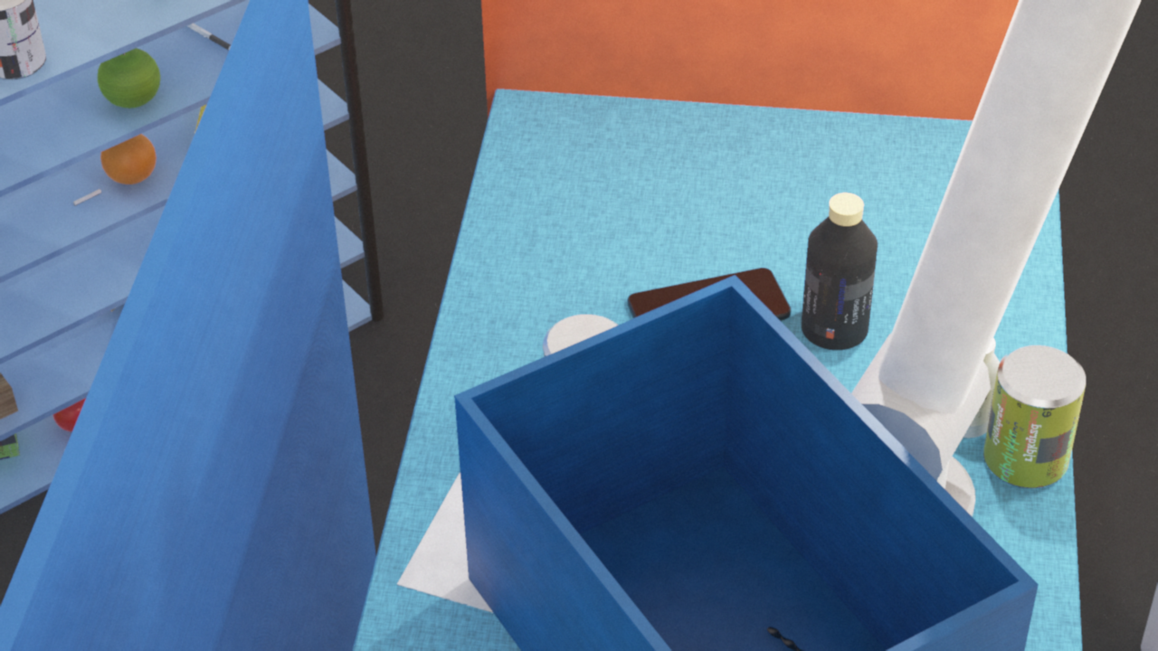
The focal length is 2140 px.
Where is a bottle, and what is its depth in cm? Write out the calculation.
Location: (840, 277)
Endpoints: (805, 268), (874, 275)
Size in the image = sqrt((874 - 805)**2 + (275 - 268)**2) = 69 px
Physical size ~ 6.3 cm
Distance = focal length * physical size / size in the image = 2140 * 6.3 / 69 = 195.4 cm
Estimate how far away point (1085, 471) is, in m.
3.039
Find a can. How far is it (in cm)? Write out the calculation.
Location: (1033, 416)
Endpoints: (1019, 486), (1047, 346)
Size in the image = sqrt((1047 - 1019)**2 + (486 - 346)**2) = 143 px
Physical size ~ 12.5 cm
Distance = focal length * physical size / size in the image = 2140 * 12.5 / 143 = 187.1 cm
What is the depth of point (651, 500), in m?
1.854
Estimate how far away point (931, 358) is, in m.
1.653
